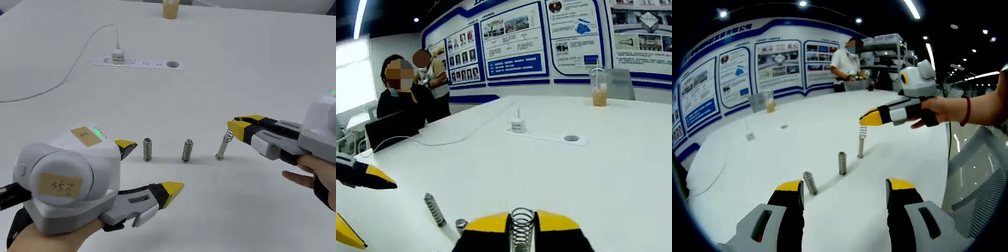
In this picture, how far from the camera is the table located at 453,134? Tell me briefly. The depth is 637 mm.
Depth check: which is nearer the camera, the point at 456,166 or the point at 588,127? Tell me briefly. The point at 456,166 is nearer.
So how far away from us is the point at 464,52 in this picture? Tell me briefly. 3197 mm from the camera.
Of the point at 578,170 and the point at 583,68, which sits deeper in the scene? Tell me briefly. the point at 583,68
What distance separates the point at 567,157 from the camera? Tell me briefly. It's about 370 mm away.
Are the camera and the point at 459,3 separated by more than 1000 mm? yes
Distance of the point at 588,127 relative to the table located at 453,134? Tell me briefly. The distance is about 466 mm.
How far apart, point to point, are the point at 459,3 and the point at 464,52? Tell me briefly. My estimate is 1055 mm.
